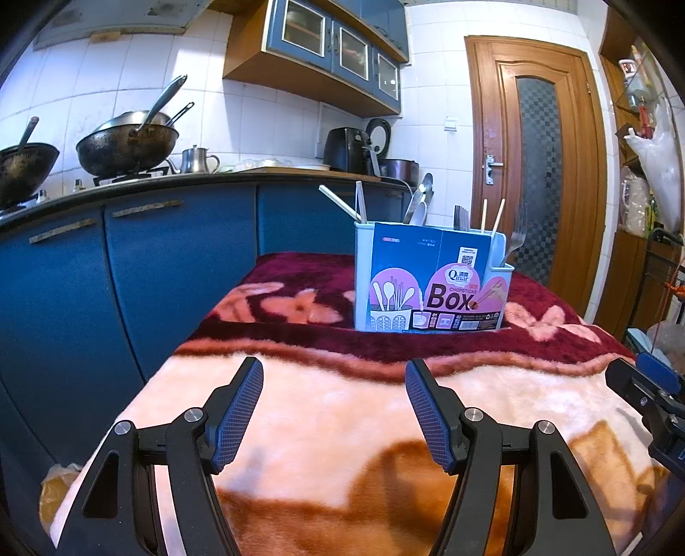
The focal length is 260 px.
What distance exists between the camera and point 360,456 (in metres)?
0.14

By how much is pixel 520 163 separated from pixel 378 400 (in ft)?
5.14

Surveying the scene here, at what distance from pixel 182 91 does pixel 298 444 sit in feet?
4.00

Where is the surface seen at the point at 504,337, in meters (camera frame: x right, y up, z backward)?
(0.190, -0.051, -0.253)

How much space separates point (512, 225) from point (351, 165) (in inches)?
37.91

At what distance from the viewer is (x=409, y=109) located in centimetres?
138.6

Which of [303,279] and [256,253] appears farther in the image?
[256,253]

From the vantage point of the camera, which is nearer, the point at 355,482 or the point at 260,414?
the point at 355,482

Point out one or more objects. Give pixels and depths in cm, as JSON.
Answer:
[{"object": "box", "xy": [433, 280], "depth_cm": 24.9}]

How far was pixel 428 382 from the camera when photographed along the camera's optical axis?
0.315 ft

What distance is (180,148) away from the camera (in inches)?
31.27

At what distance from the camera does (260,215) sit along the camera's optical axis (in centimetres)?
64.1

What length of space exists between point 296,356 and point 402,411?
0.340 ft

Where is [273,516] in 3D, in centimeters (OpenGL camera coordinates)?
(-3.2, -11.2, -9.5)

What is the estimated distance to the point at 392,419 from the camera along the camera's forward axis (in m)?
0.16

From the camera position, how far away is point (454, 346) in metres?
0.24

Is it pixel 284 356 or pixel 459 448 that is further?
pixel 284 356

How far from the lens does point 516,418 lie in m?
0.15
